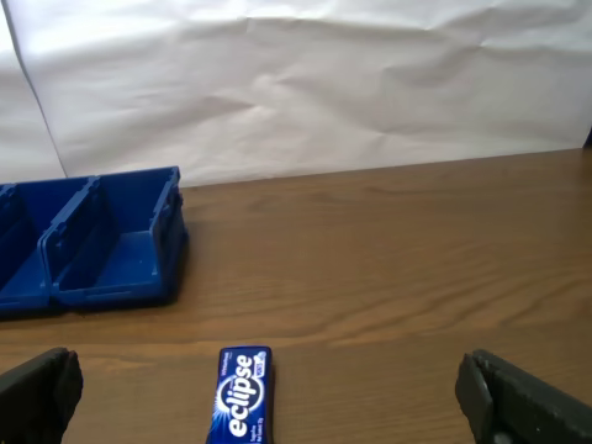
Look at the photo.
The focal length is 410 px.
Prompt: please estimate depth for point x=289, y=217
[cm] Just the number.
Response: 51.7

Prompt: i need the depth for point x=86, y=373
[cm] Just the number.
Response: 31.0

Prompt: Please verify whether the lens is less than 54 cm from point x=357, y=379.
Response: Yes.

